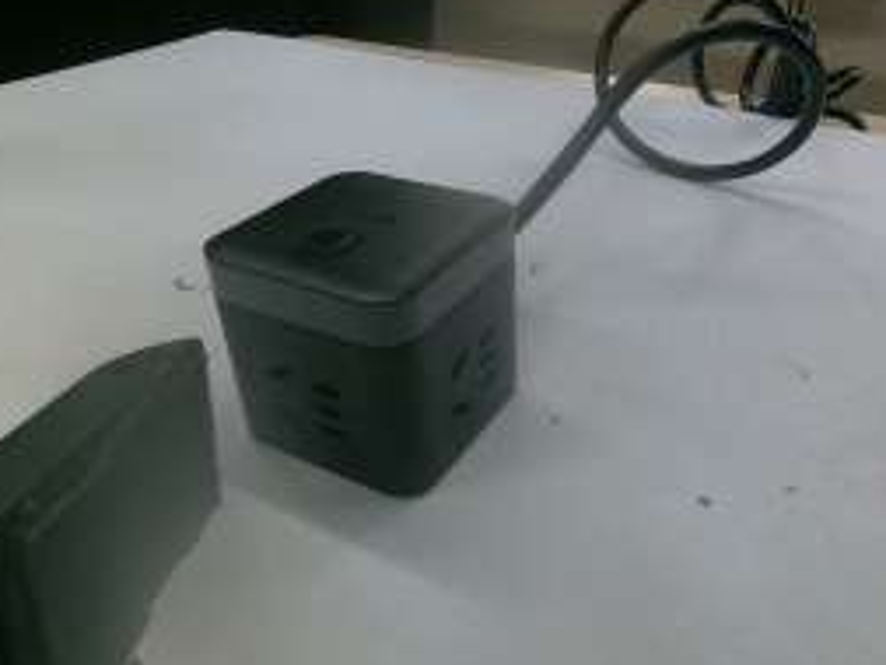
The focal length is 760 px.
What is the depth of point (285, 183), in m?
0.36
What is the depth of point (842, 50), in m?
1.37
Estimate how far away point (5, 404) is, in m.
0.22
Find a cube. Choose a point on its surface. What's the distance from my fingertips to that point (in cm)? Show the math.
Where the fingertips would meet: at (552, 362), depth ≈ 11.2 cm
Cube: at (362, 327), depth ≈ 16.2 cm
Forward = object depth - fingertip depth = 16.2 - 11.2 = 5.0 cm
Right of the fingertips ≈ -3.6 cm
Down from the fingertips ≈ -0.5 cm
Distance = √(forward² + right² + down²) = √(5.0² + (-3.6)² + (-0.5)²) = 6.2 cm
